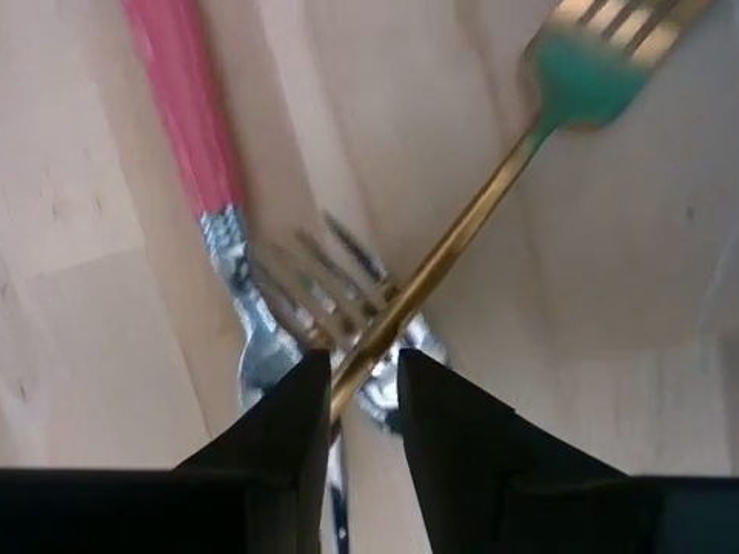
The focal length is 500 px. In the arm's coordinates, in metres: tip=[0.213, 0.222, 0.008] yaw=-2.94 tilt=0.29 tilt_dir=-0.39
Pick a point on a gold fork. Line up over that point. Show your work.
Gold fork: at (604, 40)
Where the gripper would land: (370, 350)
Offset right in the picture ~ 0.047 m
Offset up in the picture ~ 0.070 m
Picture right, in the arm's axes = (cos(yaw), sin(yaw)) = (cos(-2.94), sin(-2.94)) = (-0.980, -0.200)
Picture up, in the arm's axes = (-sin(yaw), cos(yaw)) = (0.200, -0.980)
Move = offset right * picture right + offset up * picture up = 0.047 * (-0.980, -0.200) + 0.070 * (0.200, -0.980) = (-0.032, -0.078) m
Goal = tip + move = (0.213, 0.222) + (-0.032, -0.078) = (0.181, 0.144) m
Distance to move = sqrt((-0.032)**2 + (-0.078)**2) = 0.084 m
Already lined up (within 0.02 m)? 0.084 >= 0.02, so no
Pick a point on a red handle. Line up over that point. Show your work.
Red handle: at (190, 123)
Where the gripper would land: (370, 350)
Offset right in the picture ~ -0.045 m
Offset up in the picture ~ 0.055 m
Picture right, in the arm's axes = (cos(yaw), sin(yaw)) = (cos(-2.94), sin(-2.94)) = (-0.980, -0.200)
Picture up, in the arm's axes = (-sin(yaw), cos(yaw)) = (0.200, -0.980)
Move = offset right * picture right + offset up * picture up = -0.045 * (-0.980, -0.200) + 0.055 * (0.200, -0.980) = (0.055, -0.045) m
Goal = tip + move = (0.213, 0.222) + (0.055, -0.045) = (0.268, 0.177) m
Distance to move = sqrt(0.055**2 + (-0.045)**2) = 0.071 m
Already lined up (within 0.02 m)? 0.071 >= 0.02, so no
